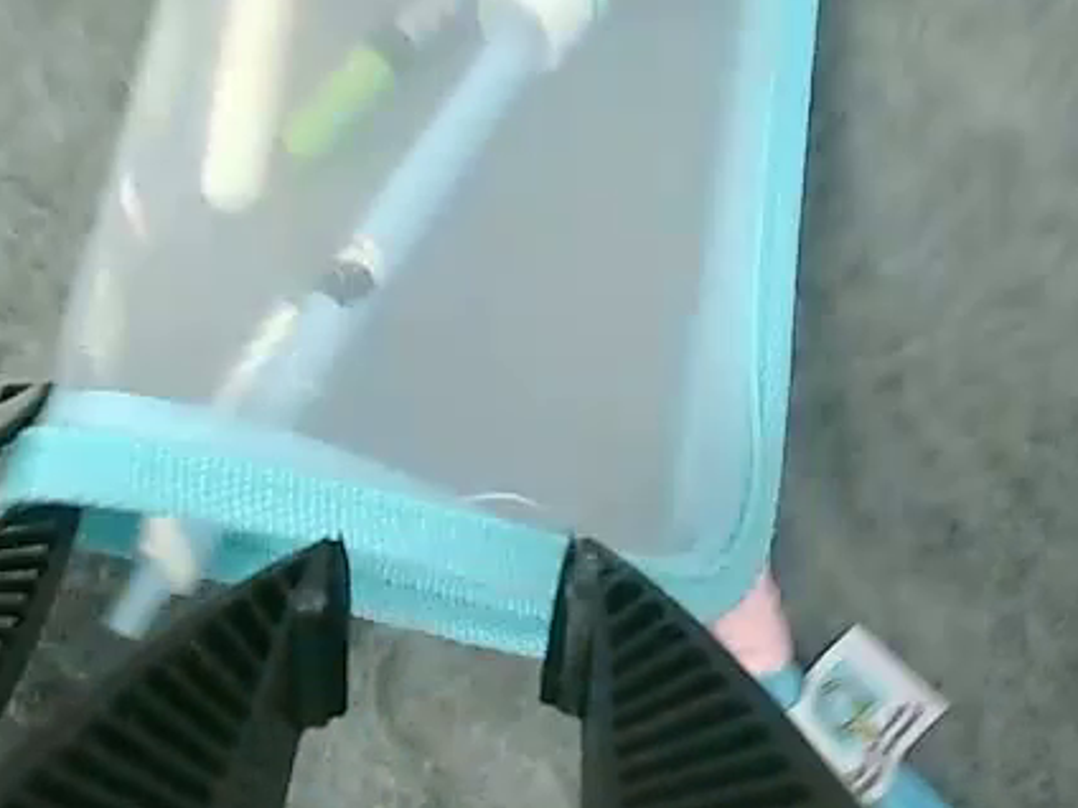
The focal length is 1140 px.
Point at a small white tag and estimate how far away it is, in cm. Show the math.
Pixel: (868, 707)
Opposite edges: (811, 668), (907, 751)
Apparent span = sqrt((907 - 811)^2 + (751 - 668)^2) = 127 px
Actual span ≈ 3.0 cm
Distance from the camera = focal length * actual span / apparent span = 1140 * 3.0 / 127 = 26.9 cm
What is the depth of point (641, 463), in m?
0.257
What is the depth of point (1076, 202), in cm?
27.1
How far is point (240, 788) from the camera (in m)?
0.097
